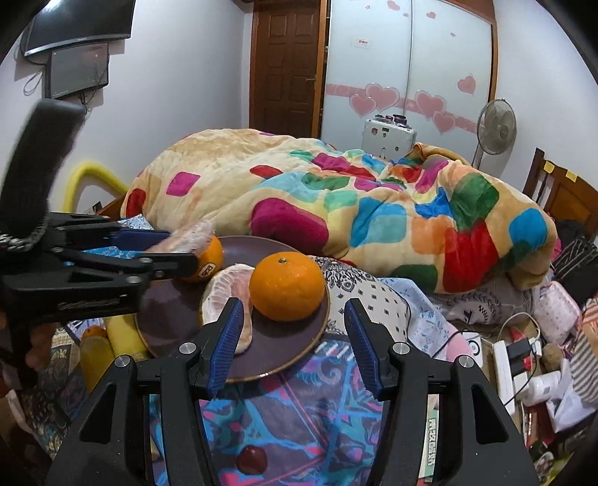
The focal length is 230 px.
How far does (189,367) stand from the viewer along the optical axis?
66 mm

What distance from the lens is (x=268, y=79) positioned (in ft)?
6.942

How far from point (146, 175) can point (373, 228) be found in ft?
2.277

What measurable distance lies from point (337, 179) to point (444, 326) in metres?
0.463

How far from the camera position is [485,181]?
401 millimetres

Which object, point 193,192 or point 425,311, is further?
point 193,192

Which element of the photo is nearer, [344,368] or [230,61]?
[344,368]

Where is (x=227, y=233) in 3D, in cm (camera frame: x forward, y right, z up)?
(45.8, -13.2, 3.0)

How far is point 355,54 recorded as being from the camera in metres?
1.331

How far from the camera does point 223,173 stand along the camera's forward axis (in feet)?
1.855

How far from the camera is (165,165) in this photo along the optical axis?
63.4 centimetres

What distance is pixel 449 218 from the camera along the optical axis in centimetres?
44.6

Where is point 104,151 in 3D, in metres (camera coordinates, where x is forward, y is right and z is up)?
(0.944, -1.112, 0.570)

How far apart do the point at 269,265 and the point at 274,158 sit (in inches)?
23.76

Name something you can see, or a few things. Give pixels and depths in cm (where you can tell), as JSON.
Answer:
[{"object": "orange", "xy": [286, 286], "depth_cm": 18.2}, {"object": "small red fruit", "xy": [252, 459]}]

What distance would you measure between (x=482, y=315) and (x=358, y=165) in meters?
0.690

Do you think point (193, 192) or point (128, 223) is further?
point (193, 192)

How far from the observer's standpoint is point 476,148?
4.546 feet
